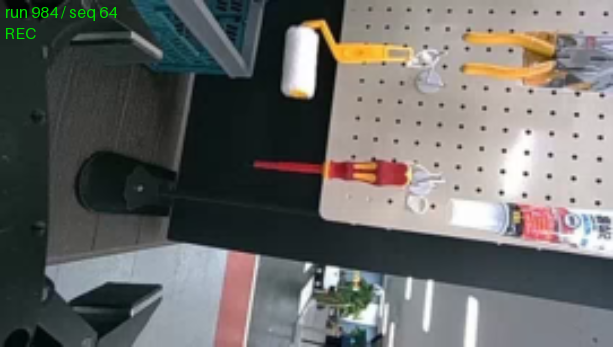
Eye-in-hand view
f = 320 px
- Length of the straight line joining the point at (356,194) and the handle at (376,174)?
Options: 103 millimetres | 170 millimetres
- 103 millimetres
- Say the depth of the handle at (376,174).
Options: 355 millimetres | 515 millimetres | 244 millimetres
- 355 millimetres
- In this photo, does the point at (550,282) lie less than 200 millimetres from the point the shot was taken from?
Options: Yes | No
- No
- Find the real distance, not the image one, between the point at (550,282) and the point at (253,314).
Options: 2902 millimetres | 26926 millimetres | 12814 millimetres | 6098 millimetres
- 2902 millimetres
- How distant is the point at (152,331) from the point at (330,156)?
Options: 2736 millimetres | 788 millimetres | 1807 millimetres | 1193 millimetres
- 1807 millimetres
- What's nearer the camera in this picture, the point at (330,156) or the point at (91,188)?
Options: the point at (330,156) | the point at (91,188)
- the point at (91,188)
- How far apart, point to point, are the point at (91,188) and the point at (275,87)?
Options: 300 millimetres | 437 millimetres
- 300 millimetres
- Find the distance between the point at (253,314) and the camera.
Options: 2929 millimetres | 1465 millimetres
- 2929 millimetres
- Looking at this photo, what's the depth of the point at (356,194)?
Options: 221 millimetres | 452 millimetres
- 452 millimetres
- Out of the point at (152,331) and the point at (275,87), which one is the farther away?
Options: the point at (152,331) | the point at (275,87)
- the point at (152,331)
